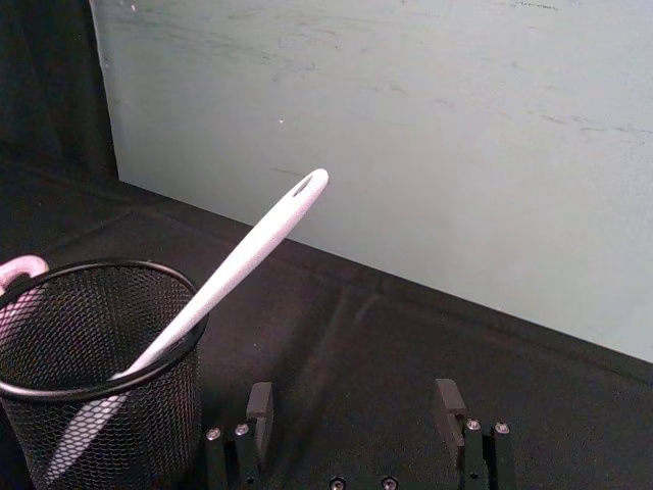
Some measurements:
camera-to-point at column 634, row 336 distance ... 26.3 inches
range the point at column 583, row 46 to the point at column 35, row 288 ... 25.5 inches
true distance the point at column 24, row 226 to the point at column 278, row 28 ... 19.0 inches
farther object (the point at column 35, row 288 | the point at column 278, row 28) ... The point at column 278, row 28
